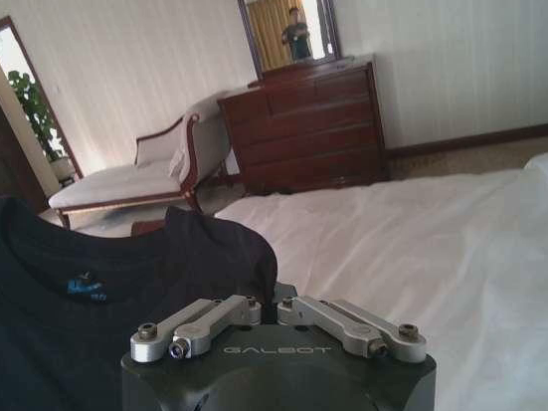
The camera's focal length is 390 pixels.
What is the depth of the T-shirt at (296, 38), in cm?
296.6
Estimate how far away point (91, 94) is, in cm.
386.5
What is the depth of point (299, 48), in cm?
305.0
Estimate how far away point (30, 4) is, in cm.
363.7
